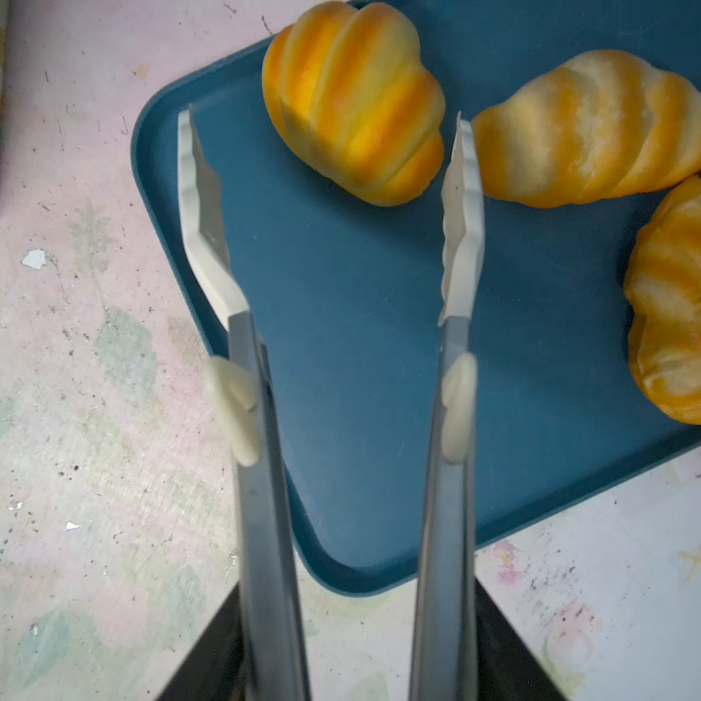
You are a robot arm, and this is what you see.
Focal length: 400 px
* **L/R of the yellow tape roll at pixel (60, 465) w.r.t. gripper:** Not found
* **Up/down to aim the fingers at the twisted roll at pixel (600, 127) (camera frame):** Up
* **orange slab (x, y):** Not visible
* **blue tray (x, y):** (357, 364)
